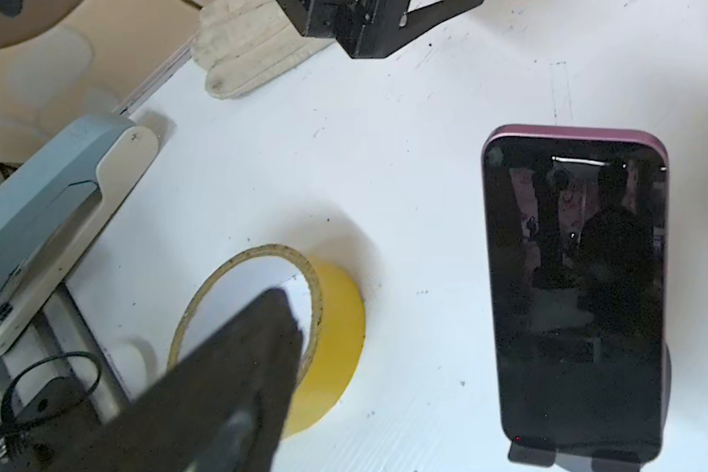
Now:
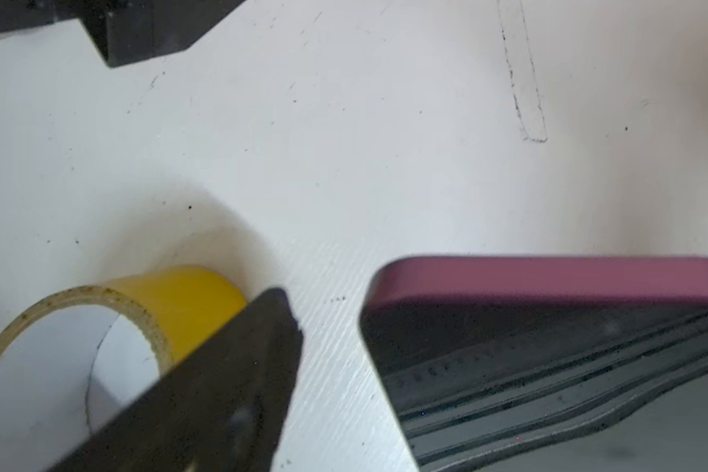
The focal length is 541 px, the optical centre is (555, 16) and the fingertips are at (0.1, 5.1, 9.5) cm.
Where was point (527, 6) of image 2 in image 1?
[573, 96]
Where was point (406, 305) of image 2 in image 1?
[507, 137]
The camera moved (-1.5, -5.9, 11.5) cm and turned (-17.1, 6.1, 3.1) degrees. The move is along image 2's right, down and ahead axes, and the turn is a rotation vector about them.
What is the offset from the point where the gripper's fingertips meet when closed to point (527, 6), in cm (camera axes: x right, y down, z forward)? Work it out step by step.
Match in image 1: (573, 96)
Lens distortion: small, but non-square pixels can throw off triangulation
Depth by eye ≈ 26.9 cm
Right of the camera = (x - centre x) · depth / focal length = (527 - 555) · 26.9 / 541 = -1.4 cm
Down from the camera = (y - centre y) · depth / focal length = (6 - 16) · 26.9 / 541 = -0.5 cm
Offset = (right, down, depth) - fingertips = (-1.4, -0.5, 26.9) - (0.1, 5.1, 9.5) = (-1.5, -5.6, 17.4) cm
Is that point where the fingertips would close? no
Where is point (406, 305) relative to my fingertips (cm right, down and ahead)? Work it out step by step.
Match in image 1: (507, 137)
Lens distortion: small
Corrected for the turn = (507, 137) rotated by (17.1, -6.1, -3.1) degrees = (452, -22)
Parallax in y = -22 - 305 = -327 px
Pixels from centre = -22 - 16 = -38 px
Depth = (focal length · move down - pixels from centre · move ahead) / parallax = (541 · (-5.9) - (-38) · 11.5) / (-327) = (-3191.9 - (-437)) / (-327) = -2754.9 / (-327) = 8.4 cm
Right of the camera ≈ -2.3 cm
Down from the camera ≈ 4.2 cm
Offset = (right, down, depth) - fingertips = (-2.3, 4.2, 8.4) - (0.1, 5.1, 9.5) = (-2.4, -0.9, -1.1) cm
Is that point where the fingertips would close? maybe
